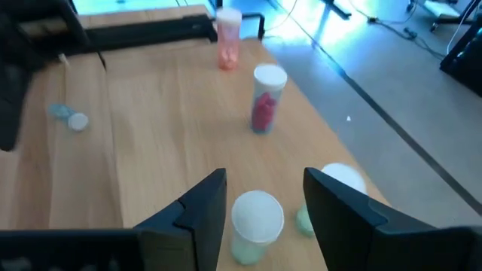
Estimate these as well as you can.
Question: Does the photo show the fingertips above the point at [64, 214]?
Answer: yes

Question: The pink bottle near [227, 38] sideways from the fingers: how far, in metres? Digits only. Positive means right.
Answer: -0.031

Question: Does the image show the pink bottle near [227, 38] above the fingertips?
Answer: yes

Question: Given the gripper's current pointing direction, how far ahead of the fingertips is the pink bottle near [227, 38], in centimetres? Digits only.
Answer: 19.0

